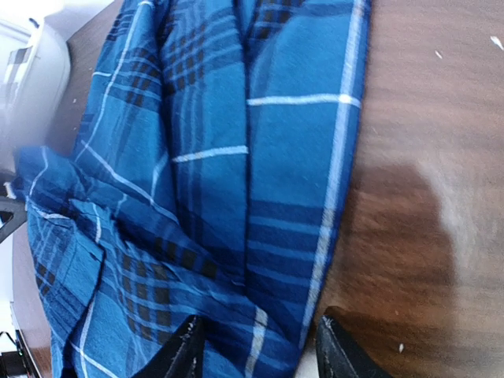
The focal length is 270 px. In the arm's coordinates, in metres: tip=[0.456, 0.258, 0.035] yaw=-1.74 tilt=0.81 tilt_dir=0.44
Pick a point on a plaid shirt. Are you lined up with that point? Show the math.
Plaid shirt: pixel (194, 201)
Going straight down, the gripper lands at: (260, 330)
Error right in the image ≈ -0.038 m
Error up in the image ≈ 0.054 m
Image right, in the arm's axes = (cos(yaw), sin(yaw)) = (cos(-1.74), sin(-1.74)) = (-0.168, -0.986)
Image up, in the arm's axes = (-sin(yaw), cos(yaw)) = (0.986, -0.168)
Move = error right × image right + error up × image up = -0.038 × (-0.168, -0.986) + 0.054 × (0.986, -0.168) = (0.060, 0.028) m
New position = tip + move = (0.456, 0.258) + (0.060, 0.028) = (0.516, 0.286) m
Length of the move = √(0.060² + 0.028²) = 0.066 m
Lined up (within 0.02 m)? 0.066 ≥ 0.02, so no
